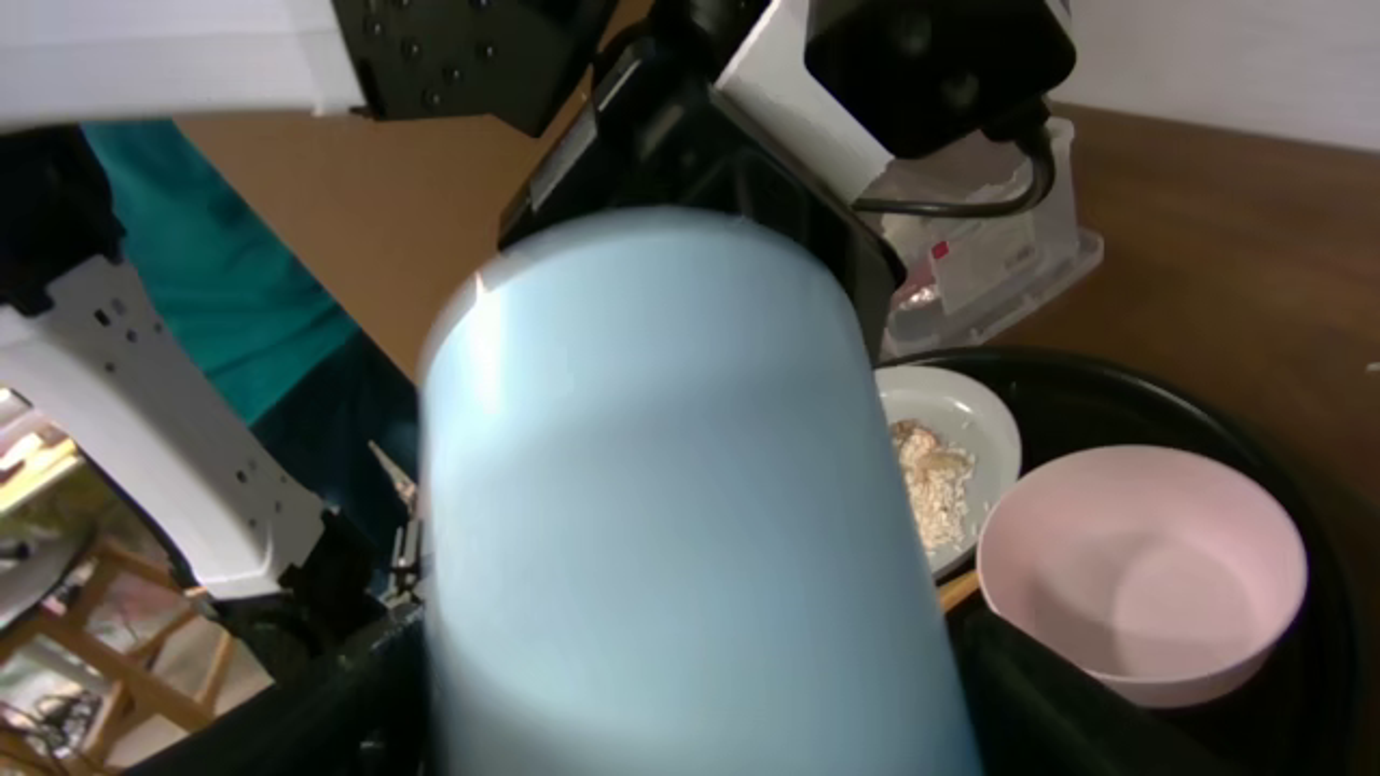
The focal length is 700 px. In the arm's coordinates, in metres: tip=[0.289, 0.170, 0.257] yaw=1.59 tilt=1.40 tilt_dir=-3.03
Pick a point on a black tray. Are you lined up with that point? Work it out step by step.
Black tray: at (1277, 729)
Spot straight below the gripper: (682, 644)
Gap right in the image ~ 0.124 m
Gap up in the image ~ 0.086 m (measured parallel to the ground, though from here the point appears below the landing spot)
Image right, in the arm's axes = (cos(yaw), sin(yaw)) = (cos(1.59), sin(1.59)) = (-0.019, 1.000)
Image up, in the arm's axes = (-sin(yaw), cos(yaw)) = (-1.000, -0.019)
Move = gap right * image right + gap up * image up = 0.124 * (-0.019, 1.000) + 0.086 * (-1.000, -0.019) = (-0.088, 0.122) m
Target = tip + move = (0.289, 0.170) + (-0.088, 0.122) = (0.201, 0.292) m
Length of the move = sqrt((-0.088)**2 + 0.122**2) = 0.150 m
Lined up (within 0.02 m)? 0.150 >= 0.02, so no
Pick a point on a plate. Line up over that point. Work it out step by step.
Plate: at (932, 397)
Spot straight below the gripper: (682, 644)
Gap right in the image ~ 0.059 m
Gap up in the image ~ 0.332 m
Image right, in the arm's axes = (cos(yaw), sin(yaw)) = (cos(1.59), sin(1.59)) = (-0.019, 1.000)
Image up, in the arm's axes = (-sin(yaw), cos(yaw)) = (-1.000, -0.019)
Move = gap right * image right + gap up * image up = 0.059 * (-0.019, 1.000) + 0.332 * (-1.000, -0.019) = (-0.333, 0.053) m
Target = tip + move = (0.289, 0.170) + (-0.333, 0.053) = (-0.044, 0.223) m
Length of the move = sqrt((-0.333)**2 + 0.053**2) = 0.337 m
Lined up before the move (within 0.02 m)? 0.337 >= 0.02, so no
